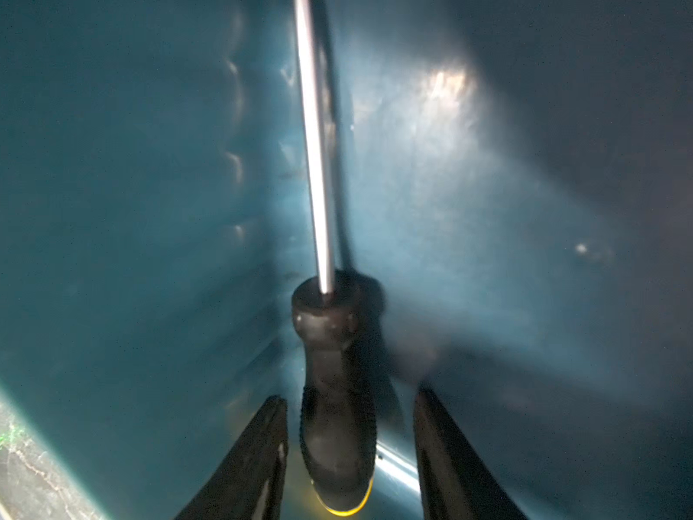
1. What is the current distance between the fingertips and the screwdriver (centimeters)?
1.0 cm
